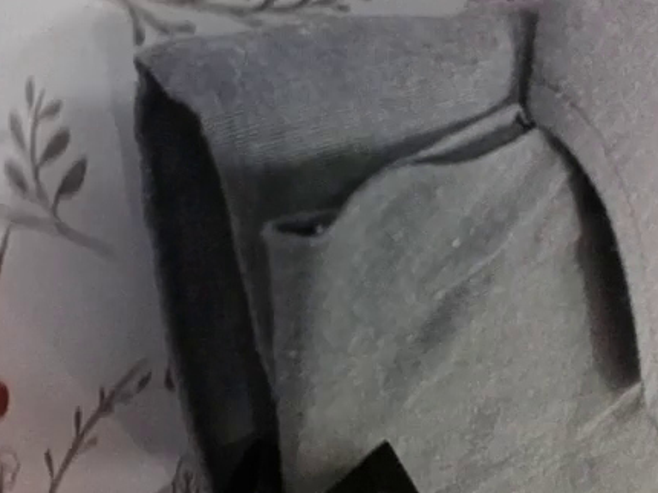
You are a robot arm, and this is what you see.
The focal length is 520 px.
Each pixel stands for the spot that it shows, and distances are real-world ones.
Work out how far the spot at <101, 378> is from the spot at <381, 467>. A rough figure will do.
Around 5 cm.
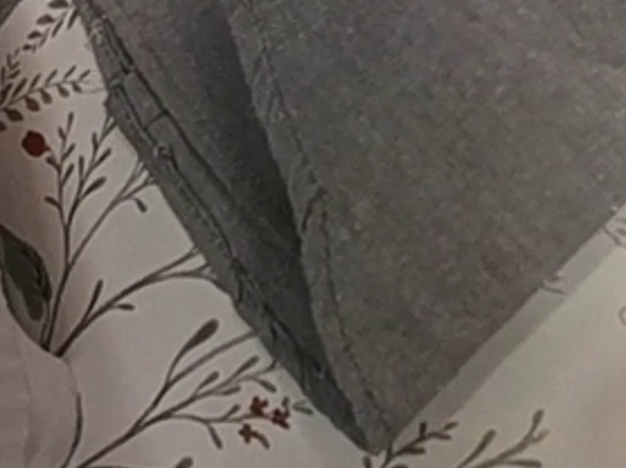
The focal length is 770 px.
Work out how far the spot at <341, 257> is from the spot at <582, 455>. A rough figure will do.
Around 6 cm.
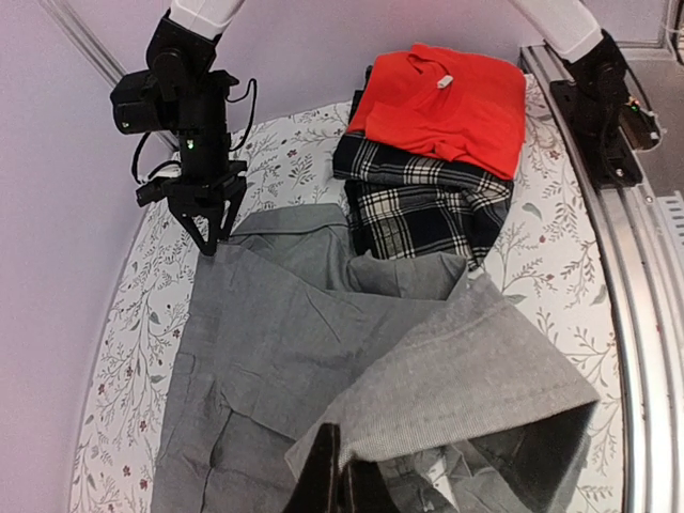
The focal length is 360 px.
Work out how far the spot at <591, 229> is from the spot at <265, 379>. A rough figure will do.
Around 38 cm.
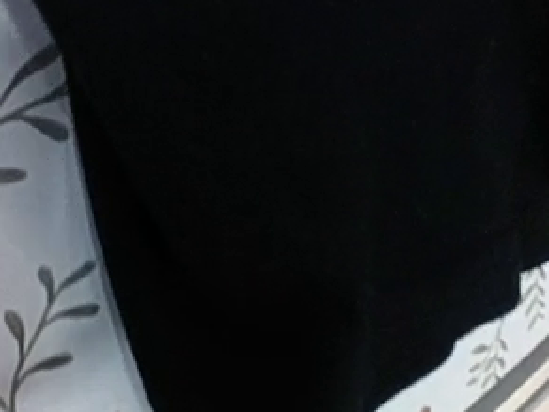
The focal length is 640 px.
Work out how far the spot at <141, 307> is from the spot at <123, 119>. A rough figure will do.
Around 4 cm.
